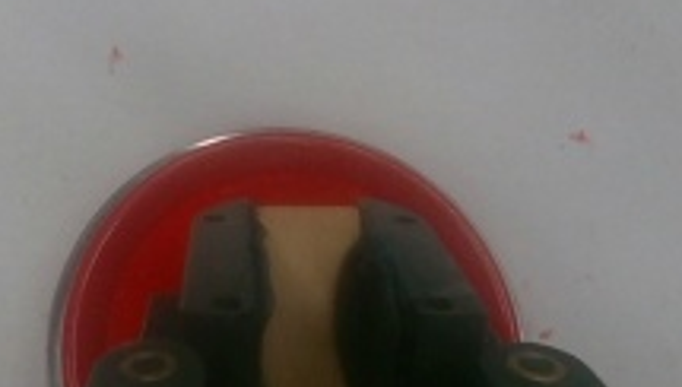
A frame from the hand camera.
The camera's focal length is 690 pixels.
Question: What distance separates the tan stamp block at pixel (306, 337) from the camera? [centimeters] Reply in plain English.
Answer: Roughly 9.4 cm from the viewpoint.

Question: Report the depth value at the surface at (274, 163). [centimeters] Reply in plain English.
Answer: Depth: 12.5 cm.

Question: Am I right that the surface at (496, 277) is closer to the camera than the surface at (401, 141), or not?
Answer: Yes.

Question: What's the range from the camera to the surface at (306, 23)? [centimeters] Reply in plain English.
Answer: The depth is 15.6 cm.

Question: Tell me the distance between the camera and the surface at (667, 166). [centimeters] Reply in plain English.
Answer: 16.0 cm.

Question: Checking: how far is the surface at (1, 157) from my camera right now? [centimeters] Reply in plain English.
Answer: Roughly 12.8 cm.

Question: What is the direct line distance between the tan stamp block at pixel (306, 337) and the surface at (401, 141)? [centimeters] Reply in plain English.
Answer: It's about 6.5 cm.

